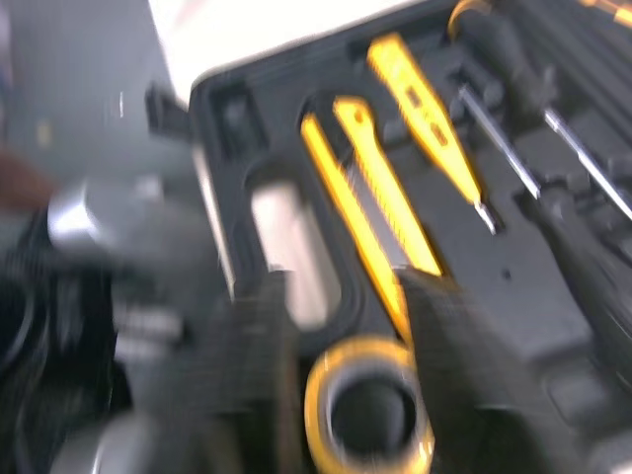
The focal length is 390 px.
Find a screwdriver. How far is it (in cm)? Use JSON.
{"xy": [425, 114], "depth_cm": 19.0}
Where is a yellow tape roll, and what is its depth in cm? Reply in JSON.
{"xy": [358, 360], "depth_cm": 14.0}
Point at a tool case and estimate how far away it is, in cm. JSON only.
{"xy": [240, 123], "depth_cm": 21.9}
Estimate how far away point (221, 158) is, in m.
0.190
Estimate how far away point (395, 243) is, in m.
0.165
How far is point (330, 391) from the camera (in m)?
0.139
